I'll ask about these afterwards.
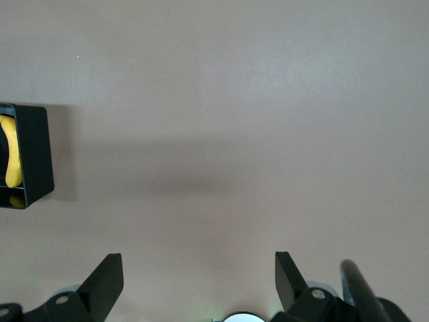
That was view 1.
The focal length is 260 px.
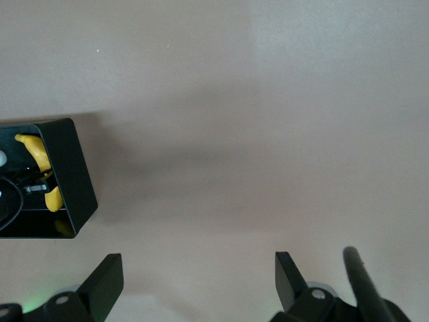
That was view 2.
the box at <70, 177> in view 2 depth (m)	0.512
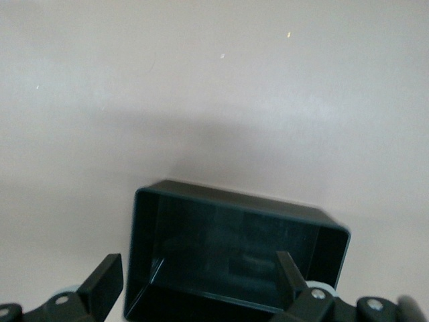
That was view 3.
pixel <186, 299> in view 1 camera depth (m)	0.716
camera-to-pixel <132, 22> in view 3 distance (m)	0.452
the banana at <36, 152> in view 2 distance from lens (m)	0.528
